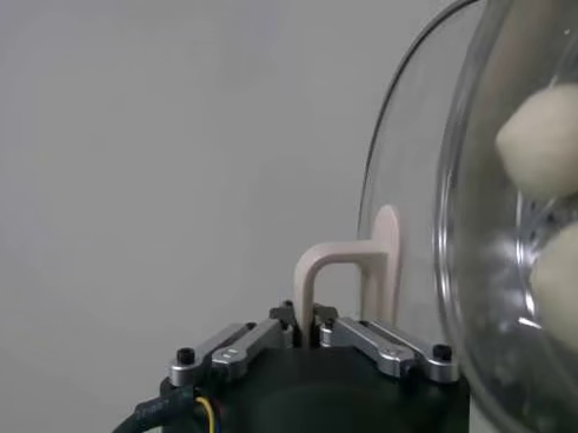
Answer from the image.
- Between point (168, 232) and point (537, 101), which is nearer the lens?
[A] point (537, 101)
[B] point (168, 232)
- [A] point (537, 101)
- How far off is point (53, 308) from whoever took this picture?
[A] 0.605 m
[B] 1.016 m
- [A] 0.605 m
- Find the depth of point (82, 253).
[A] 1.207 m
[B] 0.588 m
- [B] 0.588 m
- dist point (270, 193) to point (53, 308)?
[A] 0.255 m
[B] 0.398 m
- [B] 0.398 m
